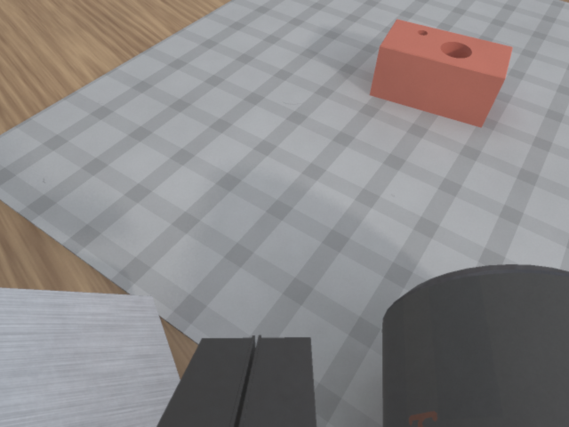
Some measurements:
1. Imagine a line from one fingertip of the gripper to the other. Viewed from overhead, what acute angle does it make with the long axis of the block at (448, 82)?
~25°
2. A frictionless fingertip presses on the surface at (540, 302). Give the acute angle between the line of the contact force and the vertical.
~9°
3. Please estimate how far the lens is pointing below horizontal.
~51°
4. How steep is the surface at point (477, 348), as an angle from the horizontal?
~32°
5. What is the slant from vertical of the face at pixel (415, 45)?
~90°
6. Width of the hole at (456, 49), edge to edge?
~0.017 m
